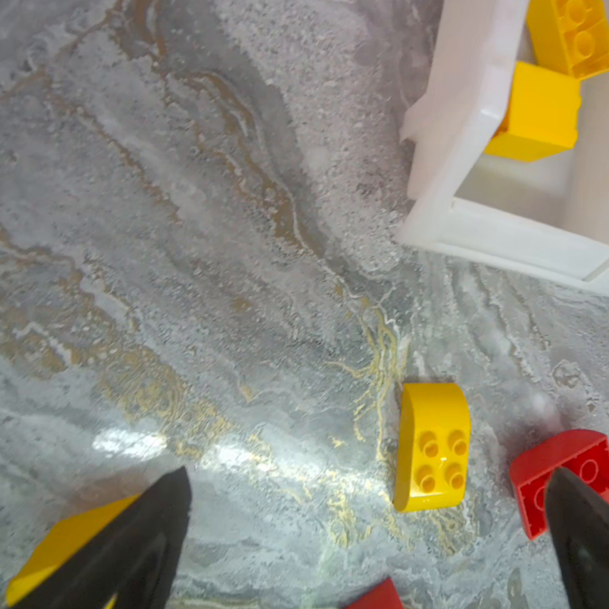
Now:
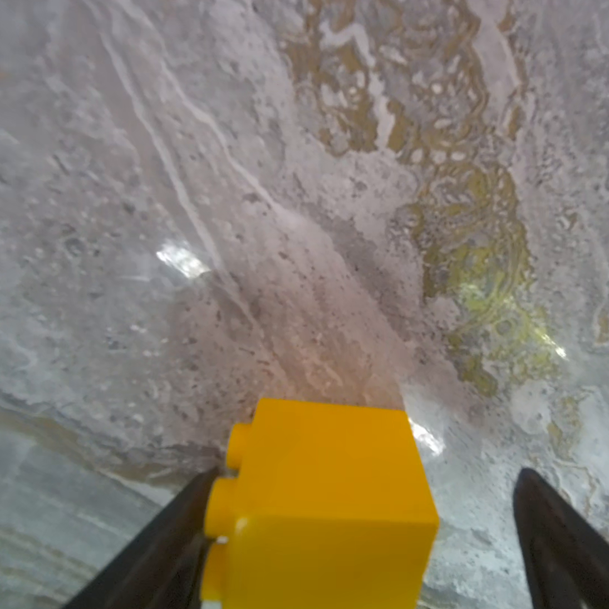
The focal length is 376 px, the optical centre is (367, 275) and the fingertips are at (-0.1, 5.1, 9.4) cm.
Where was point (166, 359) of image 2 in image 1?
out of view
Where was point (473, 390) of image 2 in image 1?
[189, 457]
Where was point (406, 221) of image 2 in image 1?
[100, 392]
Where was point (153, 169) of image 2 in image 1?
out of view
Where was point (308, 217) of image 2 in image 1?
[43, 414]
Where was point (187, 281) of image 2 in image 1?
out of view
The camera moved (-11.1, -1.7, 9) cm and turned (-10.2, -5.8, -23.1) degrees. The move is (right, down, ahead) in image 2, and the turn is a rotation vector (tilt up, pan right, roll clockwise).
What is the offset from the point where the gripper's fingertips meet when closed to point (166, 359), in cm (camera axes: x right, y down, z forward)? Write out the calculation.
Match in image 1: out of view, so can't triangulate
Depth ≈ 8.9 cm
Right of the camera = (x - centre x) · depth / focal length = (166 - 367) · 8.9 / 376 = -4.8 cm
Down from the camera = (y - centre y) · depth / focal length = (359 - 275) · 8.9 / 376 = 2.0 cm
From the fingertips = (right, down, depth) - fingertips = (-4.8, 2.0, 8.9) - (-0.1, 5.1, 9.4) = (-4.7, -3.1, -0.5) cm
Would the fingertips close on that exact spot? no
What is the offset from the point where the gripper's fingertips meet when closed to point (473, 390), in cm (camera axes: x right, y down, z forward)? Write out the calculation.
Match in image 1: (189, 457)
Lens distortion: small
With the camera's turn undone = (189, 457) rotated by (10.2, 5.8, 23.1) degrees = (202, 308)
Parallax in x = 202 - 473 = -271 px
Pixels from centre = 202 - 367 = -165 px
Depth = (focal length · move right - pixels from centre · move ahead) / parallax = (376 · (-11.1) - (-165) · 9) / (-271) = (-4173.6 - (-1485)) / (-271) = -2688.6 / (-271) = 9.9 cm
Right of the camera ≈ 2.8 cm
Down from the camera ≈ 2.8 cm
From the fingertips = (right, down, depth) - fingertips = (2.8, 2.8, 9.9) - (-0.1, 5.1, 9.4) = (2.9, -2.3, 0.5) cm
Would the fingertips close on that exact spot? maybe
